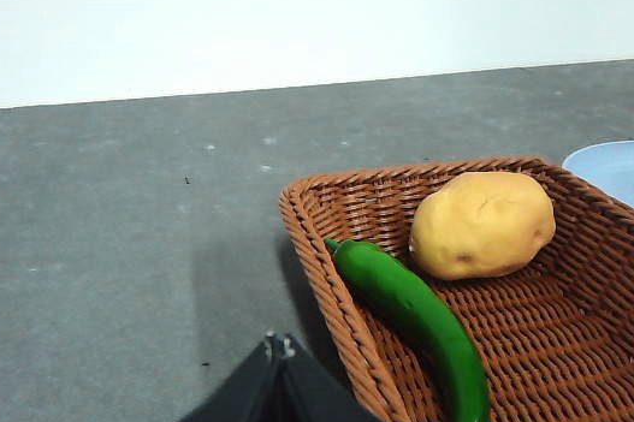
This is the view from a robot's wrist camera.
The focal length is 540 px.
Can you tell whether the potato is broader than 0.11 m? -> no
Need depth of the wicker basket from the camera. -> The wicker basket sits about 0.304 m away.
How far into the scene is the potato, counting from the camera? -> It's roughly 0.307 m from the lens.
